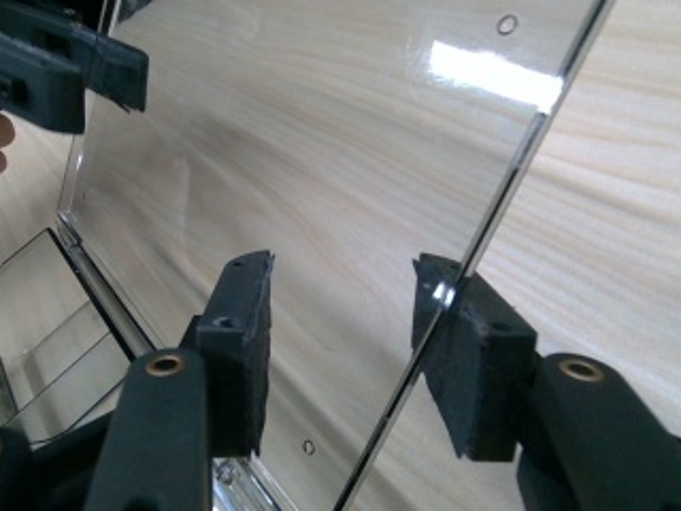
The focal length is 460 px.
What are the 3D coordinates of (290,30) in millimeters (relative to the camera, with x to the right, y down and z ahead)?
(-38, -167, 341)

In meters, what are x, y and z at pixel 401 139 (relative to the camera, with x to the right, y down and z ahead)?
(0.030, -0.058, 0.234)

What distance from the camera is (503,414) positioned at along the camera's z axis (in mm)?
73

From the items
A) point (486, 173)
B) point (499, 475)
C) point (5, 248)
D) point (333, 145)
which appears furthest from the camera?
point (5, 248)

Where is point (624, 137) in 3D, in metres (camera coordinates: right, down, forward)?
(0.114, -0.048, 0.197)

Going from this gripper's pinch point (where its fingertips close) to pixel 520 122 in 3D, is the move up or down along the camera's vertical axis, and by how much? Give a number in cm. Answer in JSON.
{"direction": "up", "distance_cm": 6.7}

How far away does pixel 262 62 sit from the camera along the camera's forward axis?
32.5cm

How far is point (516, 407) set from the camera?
0.230 feet

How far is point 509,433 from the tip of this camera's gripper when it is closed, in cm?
5.2

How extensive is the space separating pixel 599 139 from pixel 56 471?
0.710 ft

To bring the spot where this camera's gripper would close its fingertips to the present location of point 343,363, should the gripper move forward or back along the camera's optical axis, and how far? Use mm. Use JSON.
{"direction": "forward", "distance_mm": 57}

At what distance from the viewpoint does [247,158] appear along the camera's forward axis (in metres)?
0.260

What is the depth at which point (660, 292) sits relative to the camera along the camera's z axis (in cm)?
15.5

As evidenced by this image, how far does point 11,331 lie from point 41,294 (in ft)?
0.074

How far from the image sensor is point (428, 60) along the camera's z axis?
26.7 centimetres

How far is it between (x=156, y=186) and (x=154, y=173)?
1.4cm

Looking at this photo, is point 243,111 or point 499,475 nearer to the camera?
point 499,475

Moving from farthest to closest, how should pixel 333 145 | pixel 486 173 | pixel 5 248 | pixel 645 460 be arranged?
pixel 5 248
pixel 333 145
pixel 486 173
pixel 645 460

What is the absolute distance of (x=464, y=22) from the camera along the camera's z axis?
0.278 m

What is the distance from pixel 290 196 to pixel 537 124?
11.8cm

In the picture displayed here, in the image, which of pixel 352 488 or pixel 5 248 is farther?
pixel 5 248

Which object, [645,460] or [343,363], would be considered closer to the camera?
[645,460]

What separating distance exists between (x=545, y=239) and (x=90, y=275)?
172 mm

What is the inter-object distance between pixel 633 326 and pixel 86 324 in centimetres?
22.4

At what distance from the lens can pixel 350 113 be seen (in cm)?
25.9

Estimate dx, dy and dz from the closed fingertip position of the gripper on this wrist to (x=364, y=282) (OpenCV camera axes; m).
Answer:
(0.011, 0.004, 0.076)

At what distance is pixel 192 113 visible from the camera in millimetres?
311
